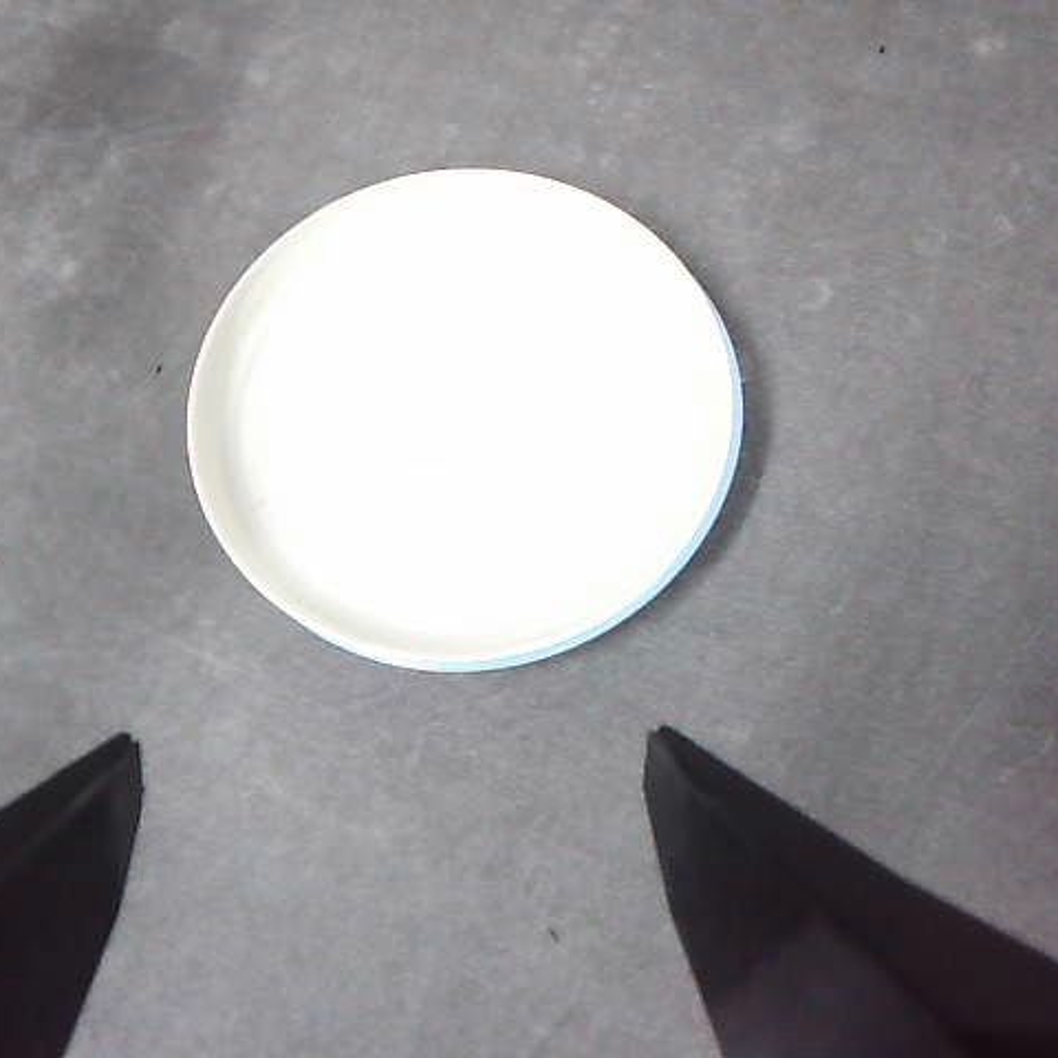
Could you tell me whether the blue plate at pixel (724, 466) would fit into a gap 0.5 m wide? Reply YES or NO. YES
The white plate at pixel (463, 406): how wide in m? 0.203 m
